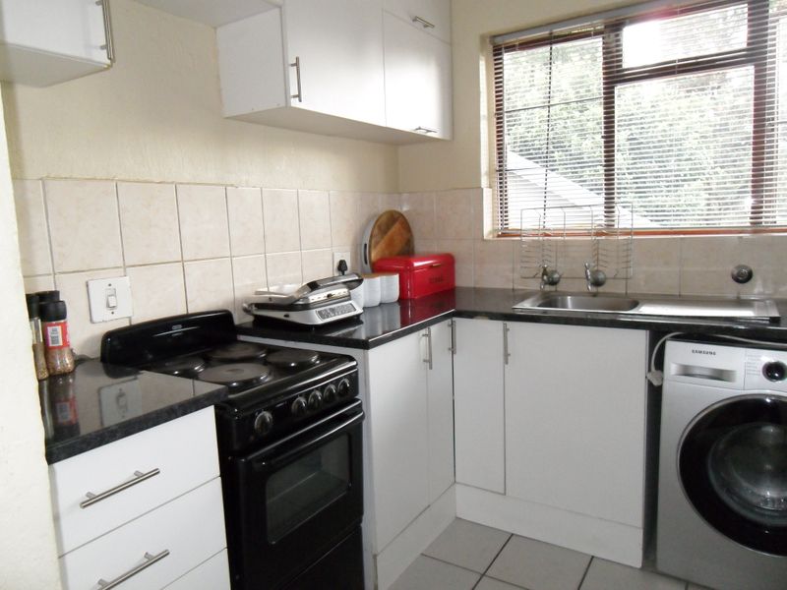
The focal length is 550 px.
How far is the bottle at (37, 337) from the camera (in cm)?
136.5
